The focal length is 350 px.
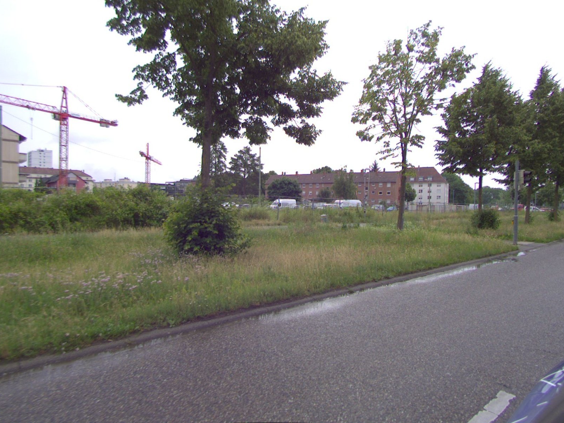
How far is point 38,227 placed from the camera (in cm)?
1468

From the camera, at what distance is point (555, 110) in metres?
27.3

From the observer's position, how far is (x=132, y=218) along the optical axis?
17059mm

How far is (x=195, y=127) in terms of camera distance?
9428 mm

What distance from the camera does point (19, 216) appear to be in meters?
14.3

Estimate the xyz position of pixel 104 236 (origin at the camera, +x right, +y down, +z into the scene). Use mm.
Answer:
(-5851, 801, 11315)

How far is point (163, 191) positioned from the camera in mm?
19932

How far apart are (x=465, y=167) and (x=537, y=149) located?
31.5 feet

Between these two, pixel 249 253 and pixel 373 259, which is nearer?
pixel 373 259

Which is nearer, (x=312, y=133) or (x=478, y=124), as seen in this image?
(x=312, y=133)

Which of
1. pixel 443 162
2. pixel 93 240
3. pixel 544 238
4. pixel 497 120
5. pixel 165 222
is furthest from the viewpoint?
pixel 443 162

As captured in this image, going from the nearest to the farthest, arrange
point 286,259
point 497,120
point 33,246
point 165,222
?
point 286,259
point 165,222
point 33,246
point 497,120

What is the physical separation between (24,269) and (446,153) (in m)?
24.0

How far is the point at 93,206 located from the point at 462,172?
2134cm

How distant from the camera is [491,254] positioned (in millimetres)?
11542

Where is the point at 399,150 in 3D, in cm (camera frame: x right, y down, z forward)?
(533, -265, 1602)

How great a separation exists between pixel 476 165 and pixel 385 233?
37.6ft

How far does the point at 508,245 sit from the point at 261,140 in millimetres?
9786

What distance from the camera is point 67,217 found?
15712 mm

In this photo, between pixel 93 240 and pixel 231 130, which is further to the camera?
pixel 93 240

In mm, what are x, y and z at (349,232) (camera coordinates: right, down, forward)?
(3265, 957, 17121)

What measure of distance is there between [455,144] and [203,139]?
56.1 feet

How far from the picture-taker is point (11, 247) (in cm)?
925
